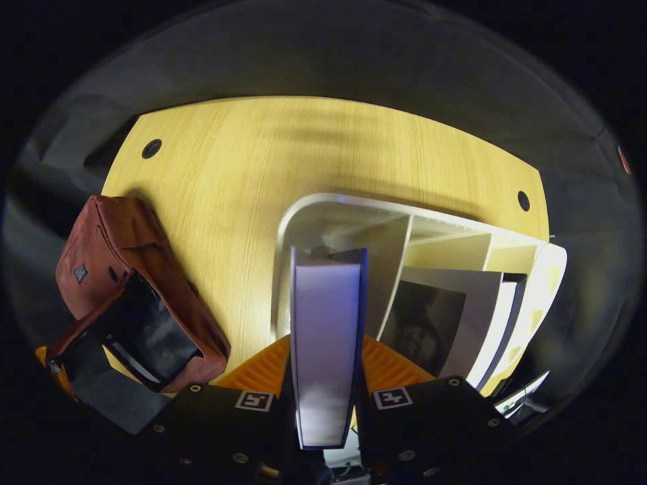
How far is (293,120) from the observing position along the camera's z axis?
0.32 metres

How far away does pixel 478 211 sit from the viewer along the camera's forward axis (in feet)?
1.08

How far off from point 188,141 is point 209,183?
0.413ft

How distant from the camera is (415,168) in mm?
326

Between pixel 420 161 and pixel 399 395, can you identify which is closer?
pixel 399 395

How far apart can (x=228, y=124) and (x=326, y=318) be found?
397mm

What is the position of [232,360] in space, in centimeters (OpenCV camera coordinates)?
(-15.0, 22.2, 28.7)

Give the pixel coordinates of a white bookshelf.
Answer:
[350, 225]

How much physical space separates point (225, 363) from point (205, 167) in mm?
357

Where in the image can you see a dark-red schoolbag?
(117, 249)

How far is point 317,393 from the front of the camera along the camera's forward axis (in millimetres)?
93

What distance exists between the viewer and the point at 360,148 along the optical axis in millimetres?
322

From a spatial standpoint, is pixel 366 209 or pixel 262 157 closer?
pixel 366 209

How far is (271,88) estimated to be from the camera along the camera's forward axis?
0.29 meters

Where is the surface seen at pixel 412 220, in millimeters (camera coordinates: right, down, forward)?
(67, -19, 151)

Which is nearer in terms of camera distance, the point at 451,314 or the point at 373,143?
the point at 451,314

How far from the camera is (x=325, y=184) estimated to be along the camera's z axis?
31.4 centimetres

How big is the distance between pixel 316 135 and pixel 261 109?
0.13 meters

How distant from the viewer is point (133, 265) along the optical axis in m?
0.19
